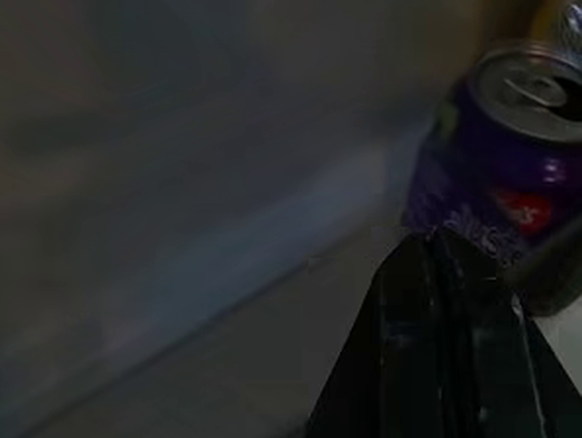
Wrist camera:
The direct distance between the spot at (45, 245) and the purple can at (510, 167) works out to 16 centimetres.
In this image, the depth of the spot at (545, 184) is roughly 24 centimetres.
When the spot at (413, 298) and the spot at (16, 133) are compared by distance to the camera, the closer is the spot at (413, 298).
Ranking the purple can at (510, 167) and the spot at (45, 245) by depth, the farther comes out as the spot at (45, 245).
In this photo, of the spot at (71, 182) and the spot at (498, 112), the more distant one is the spot at (71, 182).
The camera depth at the spot at (553, 94) is 24 centimetres.
The Euclidean distance from the spot at (71, 182) to the spot at (413, 298) measures 21 centimetres.
